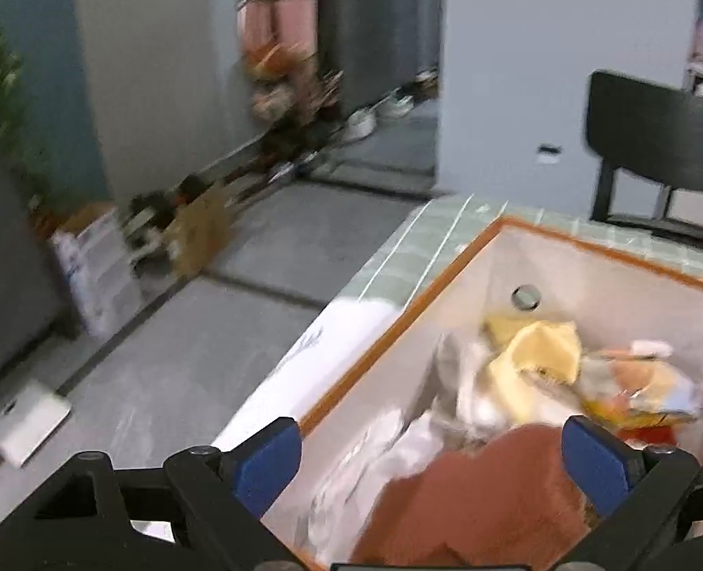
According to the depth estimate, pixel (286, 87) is 2.60 meters from the camera.
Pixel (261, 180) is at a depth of 2.44 meters.
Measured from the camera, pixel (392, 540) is 0.23 meters away.
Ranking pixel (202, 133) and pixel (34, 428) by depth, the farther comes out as pixel (202, 133).
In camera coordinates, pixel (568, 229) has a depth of 0.59 meters.
